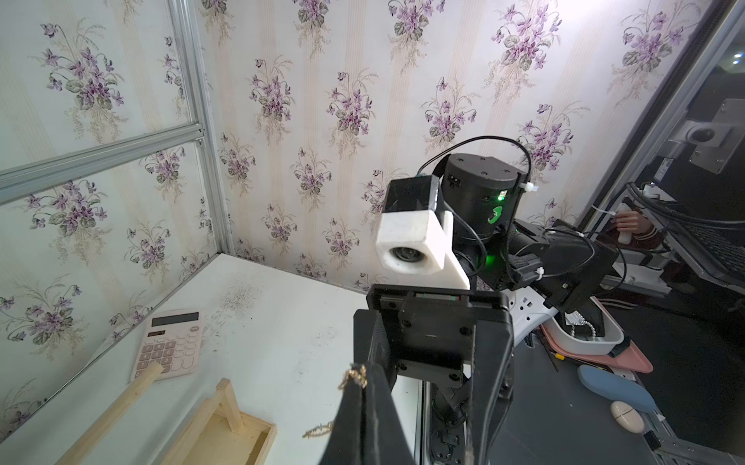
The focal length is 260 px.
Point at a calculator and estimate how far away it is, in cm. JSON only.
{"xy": [172, 338], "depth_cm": 60.6}
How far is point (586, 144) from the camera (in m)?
0.570
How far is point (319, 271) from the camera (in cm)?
91.8
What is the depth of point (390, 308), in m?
0.189
